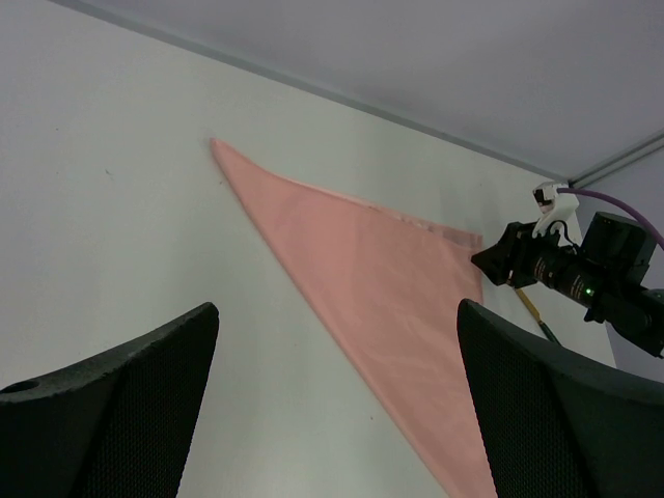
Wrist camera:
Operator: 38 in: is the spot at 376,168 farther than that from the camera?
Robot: No.
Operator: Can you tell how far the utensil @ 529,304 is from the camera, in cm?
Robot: 72.2 cm.
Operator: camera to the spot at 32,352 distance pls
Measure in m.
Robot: 0.385 m.
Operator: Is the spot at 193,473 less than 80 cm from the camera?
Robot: Yes.
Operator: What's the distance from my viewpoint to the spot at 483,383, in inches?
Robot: 4.7 in.
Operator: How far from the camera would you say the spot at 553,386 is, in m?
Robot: 0.081 m.
